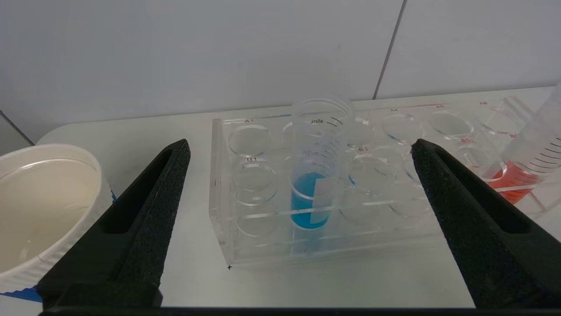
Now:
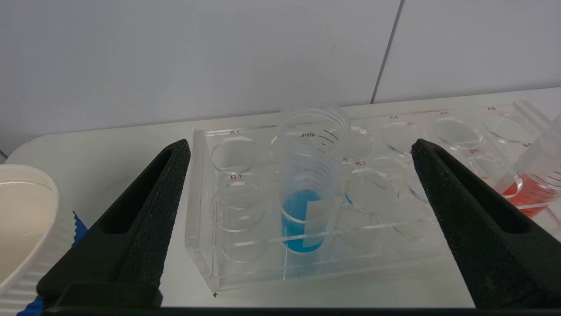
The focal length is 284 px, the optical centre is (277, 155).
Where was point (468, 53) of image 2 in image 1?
[467, 51]
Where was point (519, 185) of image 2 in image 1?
[504, 170]
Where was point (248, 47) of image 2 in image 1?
[260, 43]
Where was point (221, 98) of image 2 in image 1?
[234, 91]
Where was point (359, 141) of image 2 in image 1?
[362, 131]
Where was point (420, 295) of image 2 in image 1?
[414, 272]
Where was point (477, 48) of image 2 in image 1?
[476, 47]
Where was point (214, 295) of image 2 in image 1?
[229, 267]
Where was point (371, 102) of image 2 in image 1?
[374, 97]
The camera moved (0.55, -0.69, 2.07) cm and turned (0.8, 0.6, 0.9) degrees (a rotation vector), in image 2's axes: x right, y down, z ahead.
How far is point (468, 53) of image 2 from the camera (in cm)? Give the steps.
Same point in image 1: (467, 51)
Lens distortion: small
Corrected for the turn = (467, 51) rotated by (-0.8, -0.6, -0.9) degrees = (460, 53)
Shift in x = 460 - 468 = -8 px, too small to triangulate
Estimated depth ≈ 29.3 cm
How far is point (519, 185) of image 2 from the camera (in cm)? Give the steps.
Same point in image 1: (504, 170)
Lens distortion: small
Corrected for the turn = (504, 170) rotated by (-0.8, -0.6, -0.9) degrees = (500, 170)
Shift in x = 500 - 519 = -19 px
Pixels from centre = 500 - 277 = 223 px
Depth = (focal length × move right - pixels from centre × move ahead) / shift = (284 × 0.55 - 223 × 2.07) / (-19) = (156.2 - 461.61) / (-19) = -305.41 / (-19) = 16.1 cm
